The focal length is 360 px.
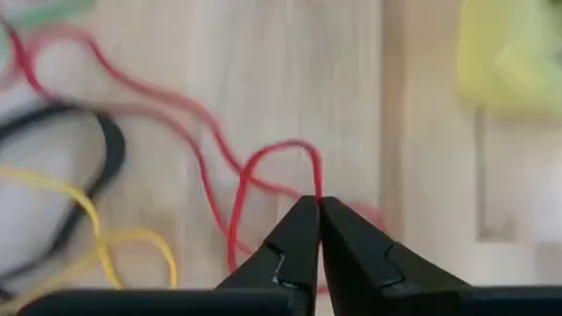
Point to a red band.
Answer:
(270, 167)

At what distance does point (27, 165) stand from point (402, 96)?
16.7 centimetres

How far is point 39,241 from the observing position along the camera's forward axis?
15.7cm

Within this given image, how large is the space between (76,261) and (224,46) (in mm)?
112

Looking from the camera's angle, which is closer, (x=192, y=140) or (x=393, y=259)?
(x=393, y=259)

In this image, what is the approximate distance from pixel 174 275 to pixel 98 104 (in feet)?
0.267

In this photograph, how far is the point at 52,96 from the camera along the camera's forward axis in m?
0.163

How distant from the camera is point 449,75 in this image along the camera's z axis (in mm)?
163

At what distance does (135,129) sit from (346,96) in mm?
94

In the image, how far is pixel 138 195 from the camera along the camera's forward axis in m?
0.159

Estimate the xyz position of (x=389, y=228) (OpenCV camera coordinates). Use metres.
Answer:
(0.047, 0.030, 0.157)

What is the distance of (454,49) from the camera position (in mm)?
164

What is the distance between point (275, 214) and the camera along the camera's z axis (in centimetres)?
15.8

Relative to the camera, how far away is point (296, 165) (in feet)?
0.524

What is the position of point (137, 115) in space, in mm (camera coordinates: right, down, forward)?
(-63, -19, 162)

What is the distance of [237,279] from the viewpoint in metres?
0.063

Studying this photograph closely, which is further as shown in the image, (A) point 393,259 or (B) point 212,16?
(B) point 212,16
